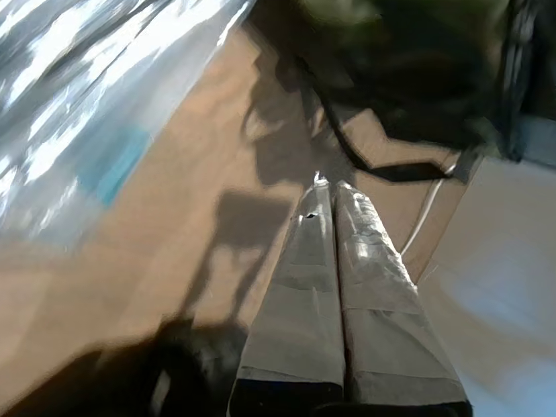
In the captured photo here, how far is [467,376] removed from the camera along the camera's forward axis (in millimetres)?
990

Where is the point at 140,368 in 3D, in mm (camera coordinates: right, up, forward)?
(-188, -217, 598)

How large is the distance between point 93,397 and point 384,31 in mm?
549

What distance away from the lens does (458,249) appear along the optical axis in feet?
3.586

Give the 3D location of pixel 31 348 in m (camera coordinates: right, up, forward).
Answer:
(-0.272, -0.155, 0.486)

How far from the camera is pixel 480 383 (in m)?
0.970

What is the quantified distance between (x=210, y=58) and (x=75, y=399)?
44.6 centimetres

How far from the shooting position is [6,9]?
32.6 cm

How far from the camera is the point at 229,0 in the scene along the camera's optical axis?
0.445 metres

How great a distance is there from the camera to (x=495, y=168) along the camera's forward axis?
1.072 meters

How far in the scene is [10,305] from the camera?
17.78 inches

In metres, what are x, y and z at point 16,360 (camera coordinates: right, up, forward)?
(-0.284, -0.165, 0.478)

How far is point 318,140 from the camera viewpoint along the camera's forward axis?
69.3 cm

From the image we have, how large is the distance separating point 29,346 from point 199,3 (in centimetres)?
40.3

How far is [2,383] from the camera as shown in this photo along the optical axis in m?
0.476
